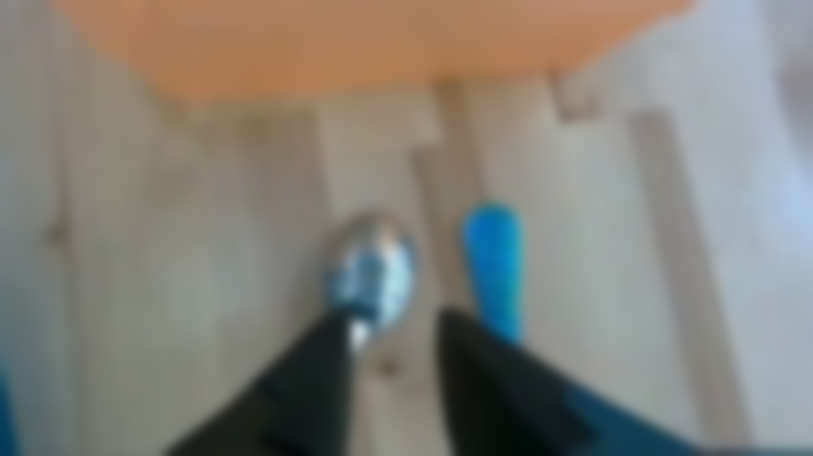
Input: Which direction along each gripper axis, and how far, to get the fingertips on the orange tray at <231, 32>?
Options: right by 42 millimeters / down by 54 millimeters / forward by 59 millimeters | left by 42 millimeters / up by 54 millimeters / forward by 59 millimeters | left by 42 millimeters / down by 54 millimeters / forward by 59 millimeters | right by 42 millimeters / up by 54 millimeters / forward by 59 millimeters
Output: left by 42 millimeters / up by 54 millimeters / forward by 59 millimeters
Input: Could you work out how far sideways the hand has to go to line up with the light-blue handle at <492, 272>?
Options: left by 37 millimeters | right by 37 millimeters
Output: right by 37 millimeters
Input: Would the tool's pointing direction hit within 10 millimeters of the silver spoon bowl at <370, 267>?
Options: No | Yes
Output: No
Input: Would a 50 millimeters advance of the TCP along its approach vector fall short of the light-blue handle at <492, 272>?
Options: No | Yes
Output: Yes
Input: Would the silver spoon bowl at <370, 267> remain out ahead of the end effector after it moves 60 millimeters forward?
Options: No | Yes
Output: Yes
